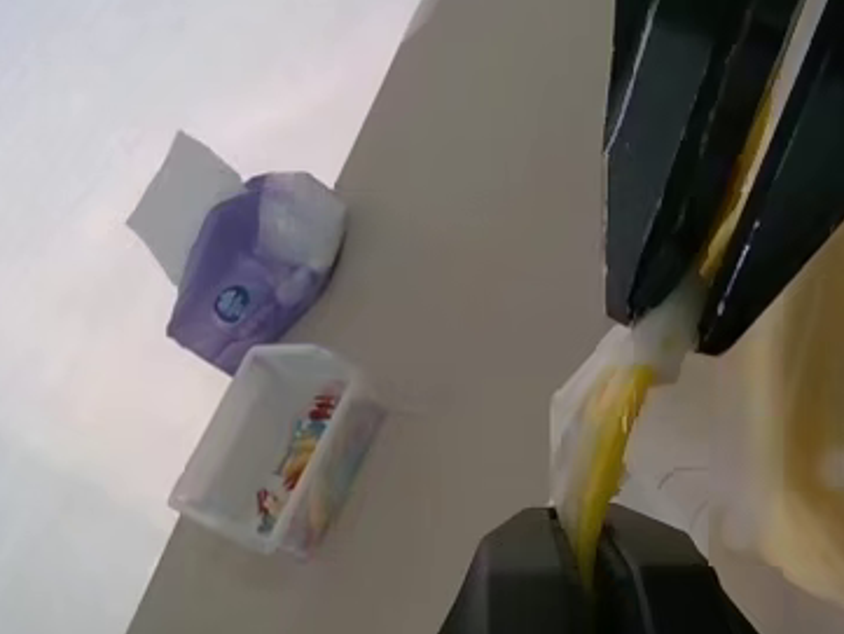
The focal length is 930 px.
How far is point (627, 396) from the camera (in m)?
0.085
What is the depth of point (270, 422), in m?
0.532
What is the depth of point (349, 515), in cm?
45.2
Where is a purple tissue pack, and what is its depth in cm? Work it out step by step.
Pixel: (263, 256)
Edges: (202, 354), (311, 177)
Size in pixels = sqrt((311 - 202)**2 + (354 - 177)**2) = 208 px
True size ~ 14.7 cm
Distance = focal length * true size / size in pixels = 930 * 14.7 / 208 = 65.7 cm
